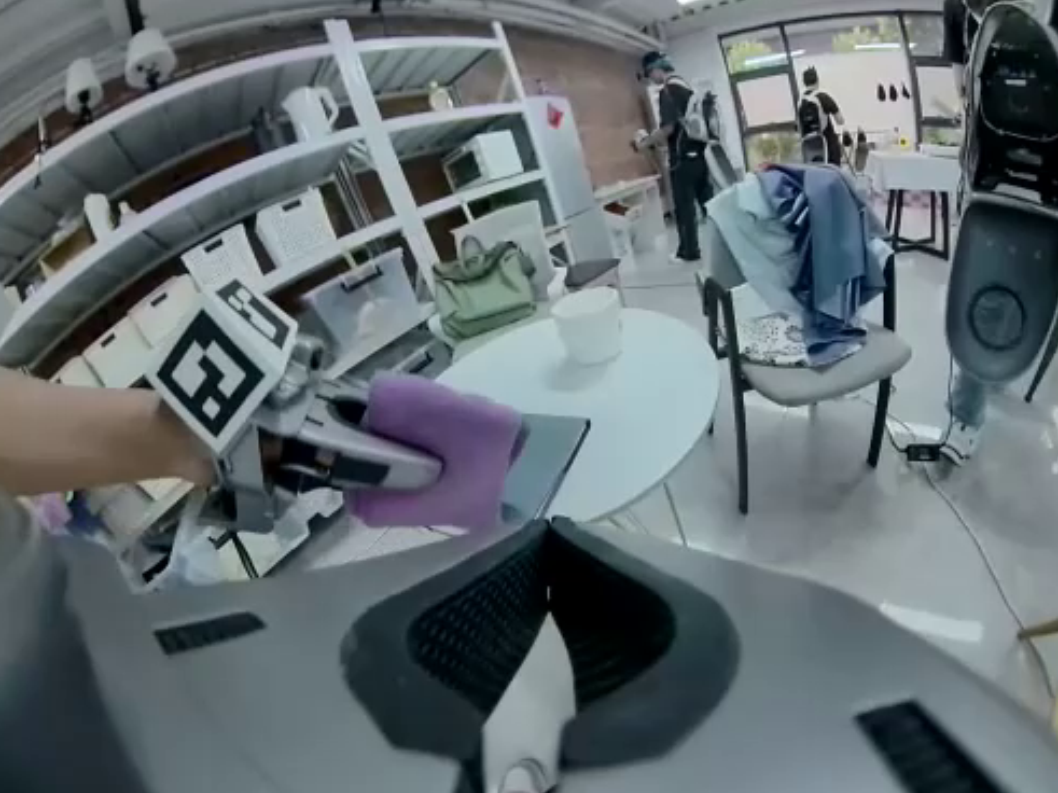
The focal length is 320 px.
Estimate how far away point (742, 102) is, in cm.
369.2
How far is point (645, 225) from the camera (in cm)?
317.5
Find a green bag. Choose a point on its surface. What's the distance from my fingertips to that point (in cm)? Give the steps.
Where the fingertips would meet: at (534, 513), depth ≈ 10.7 cm
Green bag: at (483, 287), depth ≈ 142.1 cm
Forward = object depth - fingertip depth = 142.1 - 10.7 = 131.4 cm
Right of the fingertips ≈ -31.0 cm
Down from the fingertips ≈ -38.0 cm
Total distance = √(forward² + right² + down²) = √(131.4² + (-31.0)² + (-38.0)²) = 140.3 cm
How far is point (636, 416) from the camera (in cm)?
35.8
